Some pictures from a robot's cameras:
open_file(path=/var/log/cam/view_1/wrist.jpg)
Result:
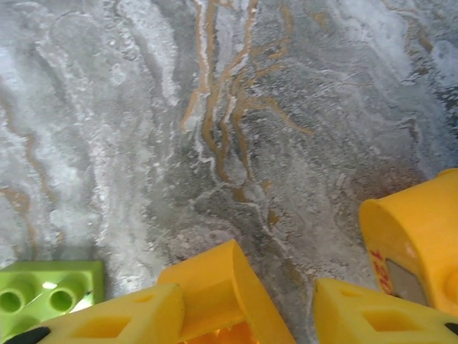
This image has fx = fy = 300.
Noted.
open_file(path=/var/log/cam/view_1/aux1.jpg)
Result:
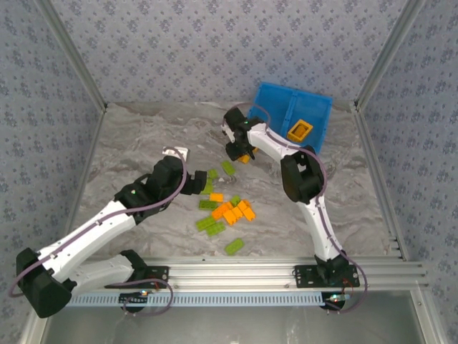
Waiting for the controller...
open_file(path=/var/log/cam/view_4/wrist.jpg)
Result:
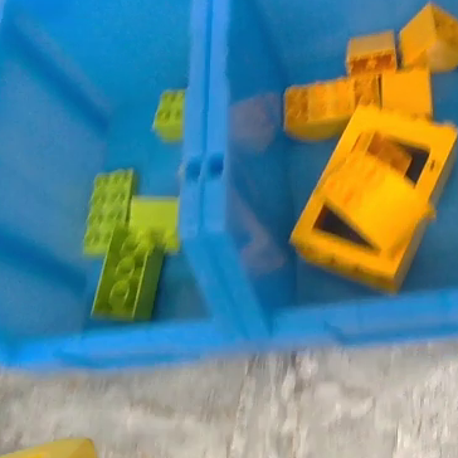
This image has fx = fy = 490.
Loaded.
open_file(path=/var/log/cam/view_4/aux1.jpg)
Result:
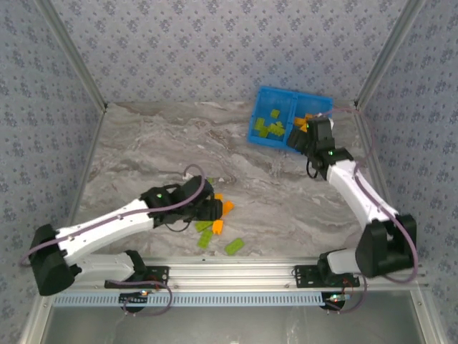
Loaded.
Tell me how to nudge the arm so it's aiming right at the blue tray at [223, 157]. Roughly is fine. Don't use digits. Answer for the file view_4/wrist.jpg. Left by thirty-four millimetres, then up by twenty-four millimetres
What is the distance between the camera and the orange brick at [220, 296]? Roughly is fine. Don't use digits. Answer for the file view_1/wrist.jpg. Eighty-seven millimetres
